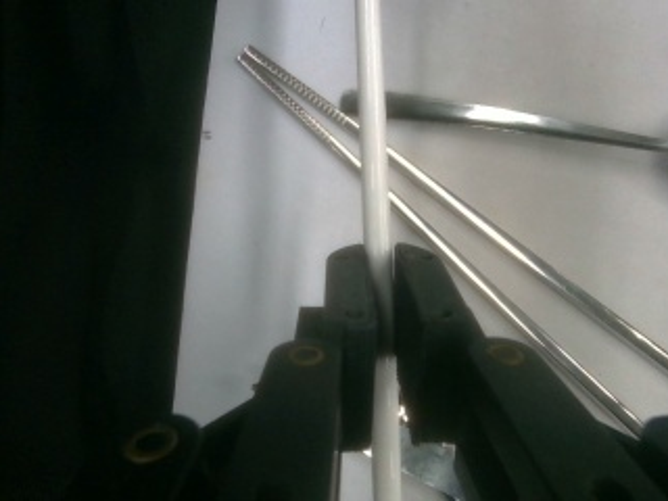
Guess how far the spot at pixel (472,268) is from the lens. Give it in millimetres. 169
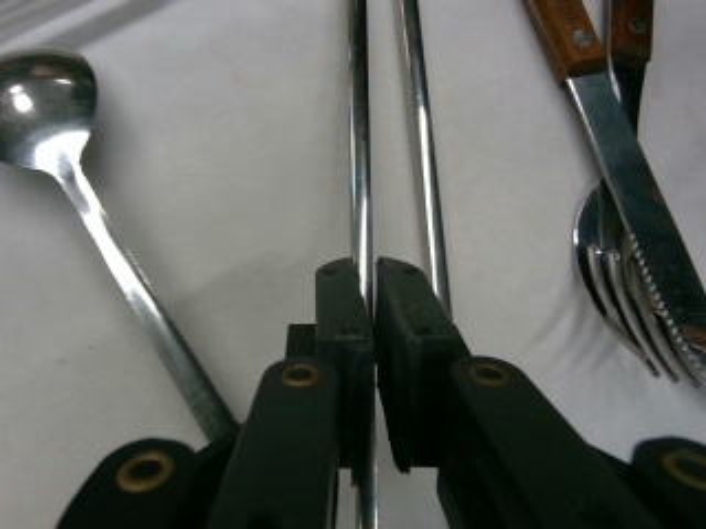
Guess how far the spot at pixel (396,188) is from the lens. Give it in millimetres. 140
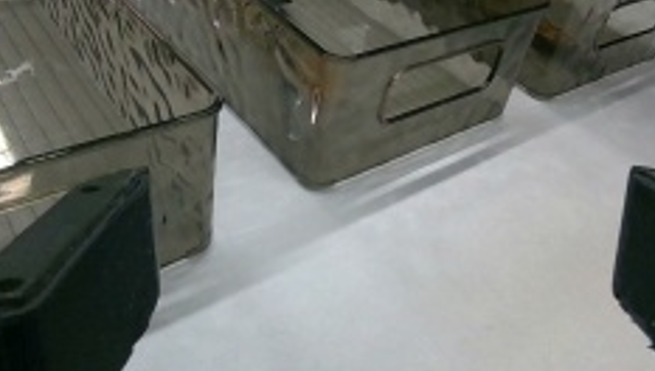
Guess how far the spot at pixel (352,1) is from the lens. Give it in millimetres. 453
